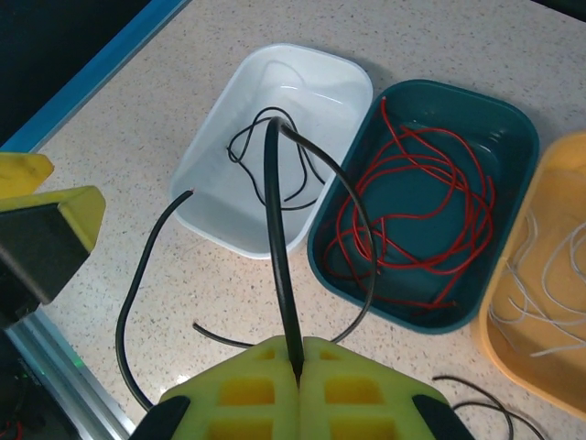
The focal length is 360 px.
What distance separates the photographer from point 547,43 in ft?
1.44

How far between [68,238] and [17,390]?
1.030ft

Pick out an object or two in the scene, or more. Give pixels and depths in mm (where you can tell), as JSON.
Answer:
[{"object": "white tray", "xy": [316, 96], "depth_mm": 457}, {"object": "black cable", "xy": [273, 211]}, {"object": "orange tray", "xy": [558, 175], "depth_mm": 371}]

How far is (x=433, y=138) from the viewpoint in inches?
16.40

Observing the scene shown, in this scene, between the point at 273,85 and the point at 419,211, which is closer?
the point at 419,211

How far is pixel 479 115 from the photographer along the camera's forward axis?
374 millimetres

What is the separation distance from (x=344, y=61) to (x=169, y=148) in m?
0.25

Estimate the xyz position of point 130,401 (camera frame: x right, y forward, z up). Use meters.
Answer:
(-0.178, 0.385, -0.193)

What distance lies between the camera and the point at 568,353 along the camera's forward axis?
1.087 feet

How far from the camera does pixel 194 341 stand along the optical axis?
0.39m

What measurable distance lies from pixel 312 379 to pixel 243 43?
1.754 feet

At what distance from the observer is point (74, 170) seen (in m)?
0.49

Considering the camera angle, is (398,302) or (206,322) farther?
(206,322)

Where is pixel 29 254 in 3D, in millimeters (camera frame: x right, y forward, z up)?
(-136, 182, -16)

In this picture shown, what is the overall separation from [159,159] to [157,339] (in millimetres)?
228

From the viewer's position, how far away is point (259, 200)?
43.0 centimetres

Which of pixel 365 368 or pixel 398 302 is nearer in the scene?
pixel 365 368

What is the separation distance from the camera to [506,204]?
33.9 cm
